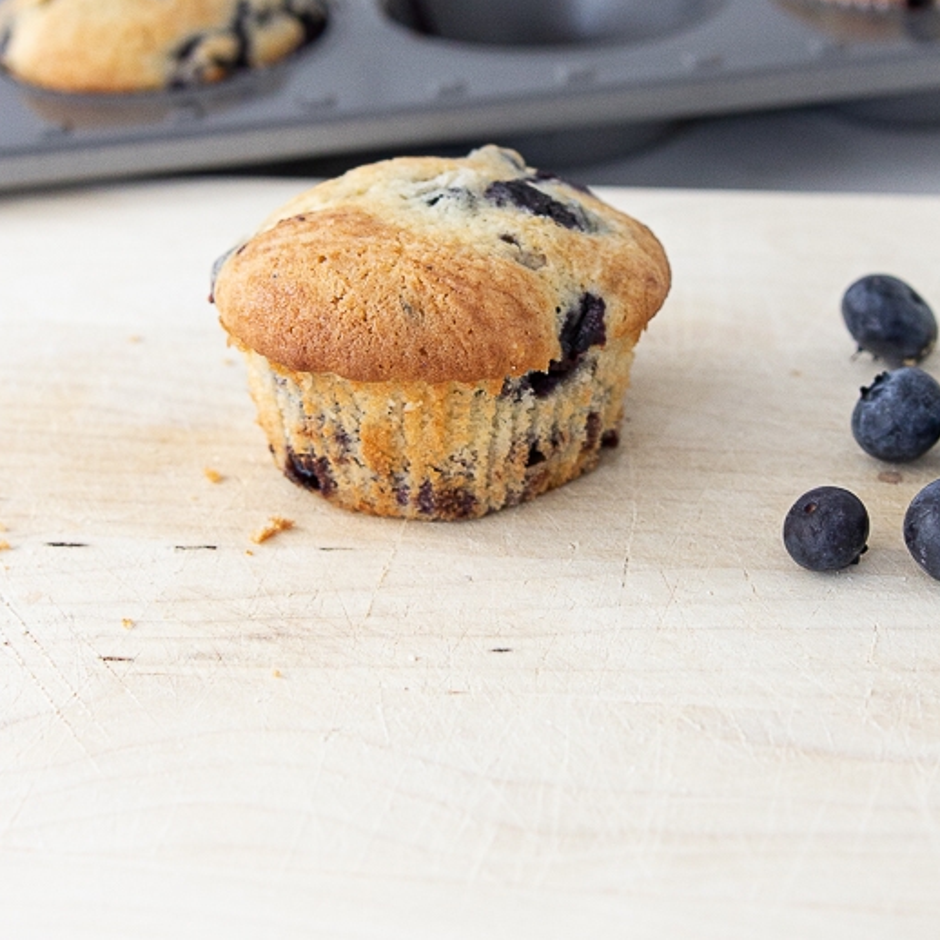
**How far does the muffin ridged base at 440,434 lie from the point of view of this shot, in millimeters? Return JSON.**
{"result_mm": 455}

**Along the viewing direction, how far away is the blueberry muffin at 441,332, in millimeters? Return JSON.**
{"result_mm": 447}

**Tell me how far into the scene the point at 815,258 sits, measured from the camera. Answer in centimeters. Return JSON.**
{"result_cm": 51.6}

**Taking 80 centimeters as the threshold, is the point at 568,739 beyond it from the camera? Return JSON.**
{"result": false}

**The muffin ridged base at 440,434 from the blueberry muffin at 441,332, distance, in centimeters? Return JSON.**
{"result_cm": 1.8}

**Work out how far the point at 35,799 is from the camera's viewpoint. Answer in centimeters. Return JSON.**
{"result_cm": 41.2}

